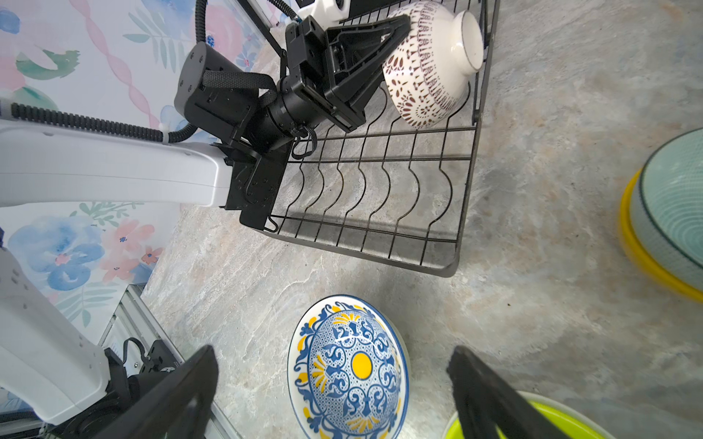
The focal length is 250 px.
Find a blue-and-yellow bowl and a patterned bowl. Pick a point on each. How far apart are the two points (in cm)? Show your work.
Blue-and-yellow bowl: pixel (350, 368), depth ≈ 26.2 cm
Patterned bowl: pixel (421, 75), depth ≈ 21.9 cm
Offset in the image plane ≈ 27.5 cm
Depth offset = 26.2 - 21.9 = 4.3 cm
Total distance = sqrt(offset in the image plane^2 + depth offset^2) = sqrt(27.5^2 + 4.3^2) = 27.8 cm
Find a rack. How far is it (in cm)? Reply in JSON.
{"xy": [449, 269], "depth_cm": 27.3}
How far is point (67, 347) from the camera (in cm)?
27.6
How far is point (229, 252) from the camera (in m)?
0.47
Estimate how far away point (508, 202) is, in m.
0.27
